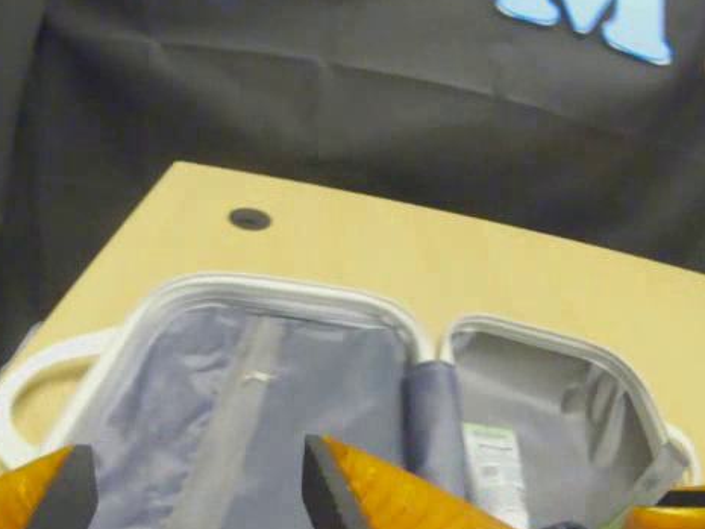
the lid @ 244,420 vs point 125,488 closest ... point 125,488
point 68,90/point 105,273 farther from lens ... point 68,90
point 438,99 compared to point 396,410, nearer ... point 396,410
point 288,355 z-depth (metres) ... 0.418
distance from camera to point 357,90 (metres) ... 0.887
